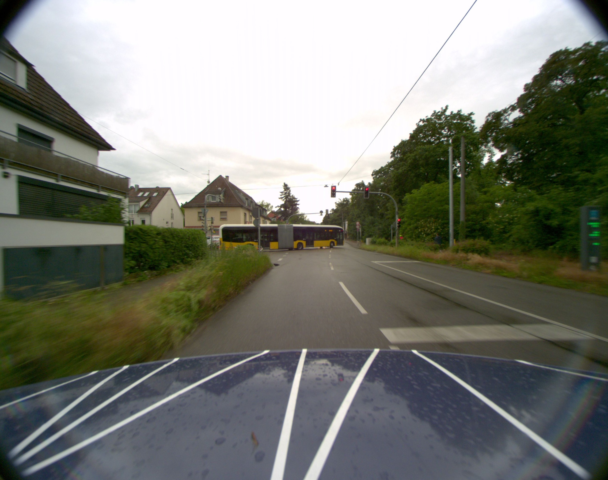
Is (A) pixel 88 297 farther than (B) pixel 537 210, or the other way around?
(B) pixel 537 210

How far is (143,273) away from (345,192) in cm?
1549

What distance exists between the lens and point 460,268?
1036 cm

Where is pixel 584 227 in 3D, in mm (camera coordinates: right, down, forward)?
(8845, -476, 6760)

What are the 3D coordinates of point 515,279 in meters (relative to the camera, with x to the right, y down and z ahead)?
(7.62, 1.35, 7.72)

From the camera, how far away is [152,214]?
1489 inches

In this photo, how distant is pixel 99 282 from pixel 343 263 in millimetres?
11123

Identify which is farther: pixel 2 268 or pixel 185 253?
pixel 185 253

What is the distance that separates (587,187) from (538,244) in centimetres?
364

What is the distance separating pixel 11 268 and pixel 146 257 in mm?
3692

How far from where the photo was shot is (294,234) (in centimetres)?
2716

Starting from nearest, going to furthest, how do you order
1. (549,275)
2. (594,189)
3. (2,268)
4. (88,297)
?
(2,268) < (88,297) < (549,275) < (594,189)

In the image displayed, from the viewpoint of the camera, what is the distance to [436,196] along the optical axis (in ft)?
81.6

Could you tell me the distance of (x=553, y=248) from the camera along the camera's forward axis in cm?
1274

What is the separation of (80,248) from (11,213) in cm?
507

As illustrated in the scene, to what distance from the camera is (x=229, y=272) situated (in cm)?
645

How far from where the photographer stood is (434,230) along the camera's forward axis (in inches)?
897

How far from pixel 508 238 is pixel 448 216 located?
6.56m

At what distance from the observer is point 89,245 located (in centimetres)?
580

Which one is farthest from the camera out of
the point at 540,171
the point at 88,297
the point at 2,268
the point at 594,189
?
the point at 540,171

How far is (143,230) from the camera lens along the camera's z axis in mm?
7803

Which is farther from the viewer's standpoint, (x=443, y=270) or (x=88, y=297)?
(x=443, y=270)

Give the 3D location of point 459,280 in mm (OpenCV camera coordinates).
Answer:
(5685, 1422, 7867)
